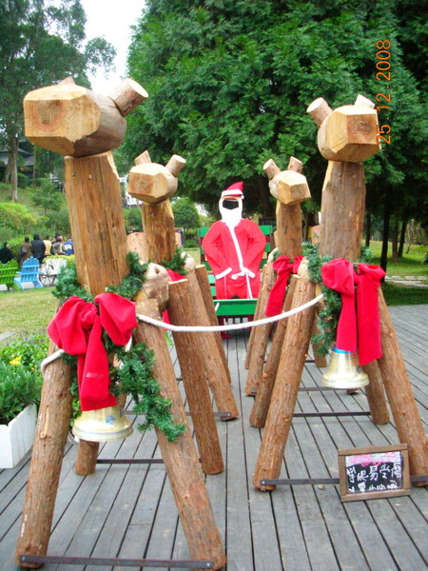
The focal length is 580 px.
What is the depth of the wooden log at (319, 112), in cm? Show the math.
Edge pixels: (311, 102), (324, 120)
Actual size ≈ 12.2 cm
Size in the image = √((324 - 311)² + (120 - 102)²) = 22 px
Distance from the camera = focal length · actual size / size in the image = 580 · 12.2 / 22 = 321.6 cm
